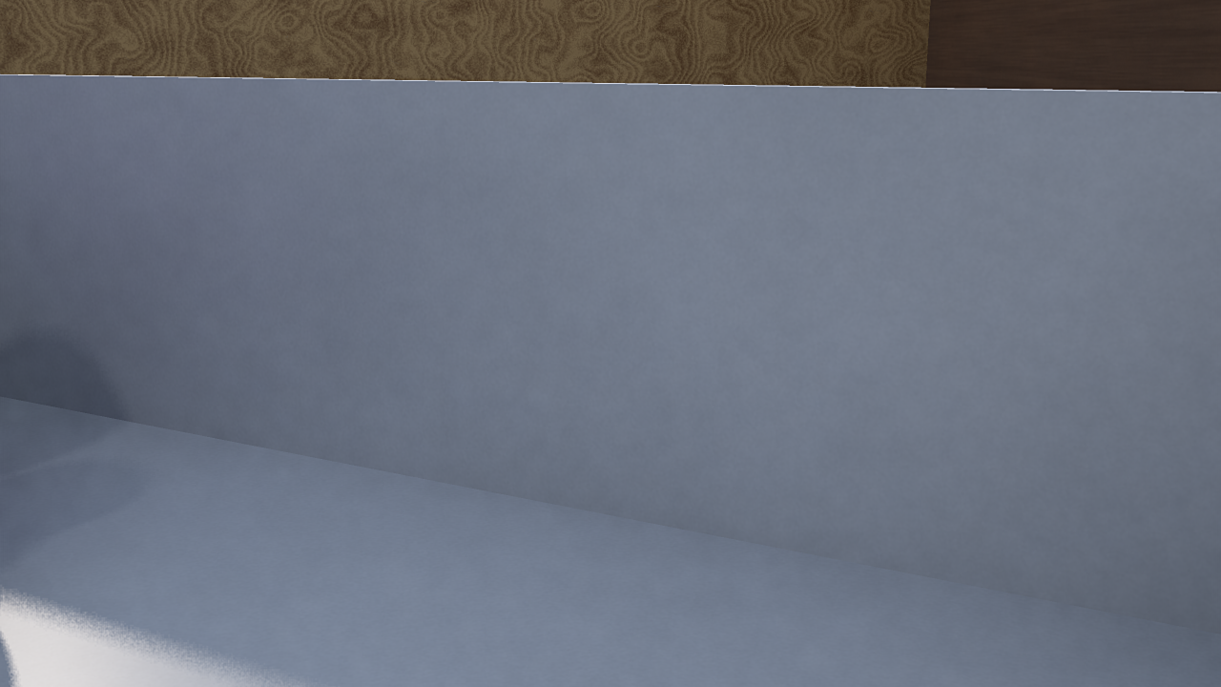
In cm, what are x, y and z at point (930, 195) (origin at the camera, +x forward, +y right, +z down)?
(18.1, 4.5, -2.1)

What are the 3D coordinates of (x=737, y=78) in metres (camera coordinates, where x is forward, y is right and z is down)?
(1.321, 0.132, -0.275)

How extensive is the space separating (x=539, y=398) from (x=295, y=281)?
0.056 metres

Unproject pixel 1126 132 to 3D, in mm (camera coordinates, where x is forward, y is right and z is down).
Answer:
(167, 68, -28)

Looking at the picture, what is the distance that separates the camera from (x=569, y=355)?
21.5 cm

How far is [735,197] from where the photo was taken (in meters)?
0.195

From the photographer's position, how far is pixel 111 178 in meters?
0.260

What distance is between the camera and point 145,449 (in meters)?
0.252

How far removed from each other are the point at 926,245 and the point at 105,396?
0.593ft

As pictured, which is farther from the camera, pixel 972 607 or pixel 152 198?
pixel 152 198

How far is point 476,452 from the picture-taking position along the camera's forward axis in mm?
228

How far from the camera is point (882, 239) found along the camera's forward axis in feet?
0.608

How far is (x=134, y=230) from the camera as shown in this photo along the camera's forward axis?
10.23 inches

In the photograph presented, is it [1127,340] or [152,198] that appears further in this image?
[152,198]

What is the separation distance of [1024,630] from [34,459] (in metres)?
0.183

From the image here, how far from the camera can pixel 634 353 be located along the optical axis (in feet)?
0.685

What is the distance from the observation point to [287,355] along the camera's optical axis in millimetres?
246

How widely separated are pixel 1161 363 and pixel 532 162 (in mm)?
101

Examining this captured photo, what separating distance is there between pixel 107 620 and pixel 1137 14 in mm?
1066

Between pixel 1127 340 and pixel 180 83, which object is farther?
pixel 180 83

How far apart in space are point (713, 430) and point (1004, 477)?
0.150 feet
